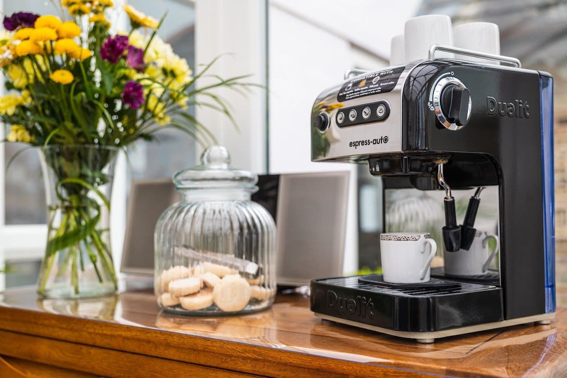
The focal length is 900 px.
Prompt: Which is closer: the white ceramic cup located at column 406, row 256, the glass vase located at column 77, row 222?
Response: white ceramic cup

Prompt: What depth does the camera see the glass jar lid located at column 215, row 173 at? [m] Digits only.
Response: 1.187

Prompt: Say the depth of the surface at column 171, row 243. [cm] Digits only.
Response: 117.1

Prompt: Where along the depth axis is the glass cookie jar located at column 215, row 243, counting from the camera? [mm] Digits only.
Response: 1171

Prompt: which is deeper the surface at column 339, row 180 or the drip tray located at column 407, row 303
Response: surface at column 339, row 180

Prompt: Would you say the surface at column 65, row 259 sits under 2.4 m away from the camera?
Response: yes

